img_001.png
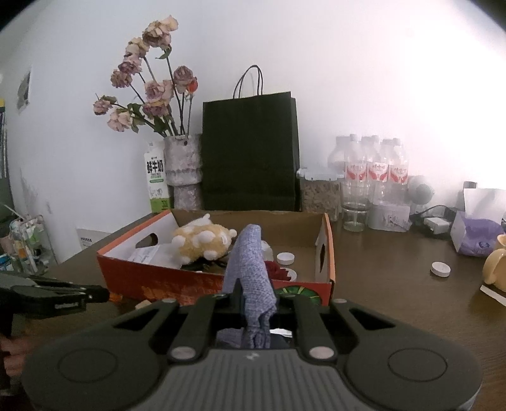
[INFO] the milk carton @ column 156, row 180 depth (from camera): 710 mm.
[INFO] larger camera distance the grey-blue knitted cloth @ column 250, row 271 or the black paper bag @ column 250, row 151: The black paper bag.
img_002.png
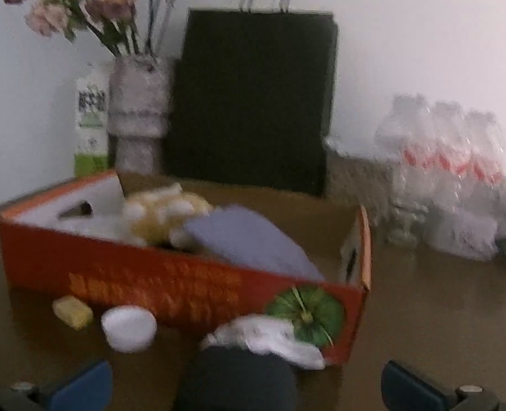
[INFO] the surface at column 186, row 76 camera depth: 673 mm.
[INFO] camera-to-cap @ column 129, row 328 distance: 293 mm.
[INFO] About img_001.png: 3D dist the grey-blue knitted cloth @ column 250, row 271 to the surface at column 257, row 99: 543 mm.
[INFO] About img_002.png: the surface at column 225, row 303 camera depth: 300 mm.
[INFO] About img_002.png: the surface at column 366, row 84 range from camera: 699 mm.
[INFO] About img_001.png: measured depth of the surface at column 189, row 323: 71 mm.
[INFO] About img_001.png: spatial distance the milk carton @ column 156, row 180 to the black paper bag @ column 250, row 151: 335 mm.
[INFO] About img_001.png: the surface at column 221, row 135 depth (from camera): 587 mm.
